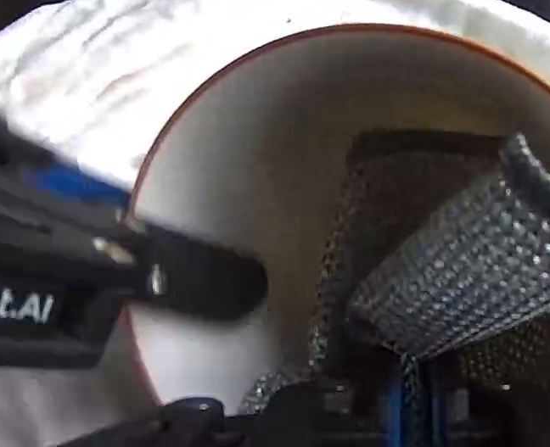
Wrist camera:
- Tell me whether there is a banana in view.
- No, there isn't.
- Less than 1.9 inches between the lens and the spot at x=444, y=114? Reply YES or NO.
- NO
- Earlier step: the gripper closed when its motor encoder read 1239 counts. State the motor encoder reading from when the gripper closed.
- 1239 counts
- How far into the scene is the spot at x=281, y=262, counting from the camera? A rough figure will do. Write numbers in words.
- five inches
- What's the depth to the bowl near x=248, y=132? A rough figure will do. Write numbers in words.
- five inches
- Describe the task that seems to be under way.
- A gripper seems to be handling a grey mesh cloth at a round white bowl, perhaps to wipe it or to move the cloth.
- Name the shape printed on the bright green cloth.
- The textured cloth is grey rather than bright green, and no printed shape can be seen on it.
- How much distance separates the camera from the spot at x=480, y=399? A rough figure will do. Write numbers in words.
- four inches
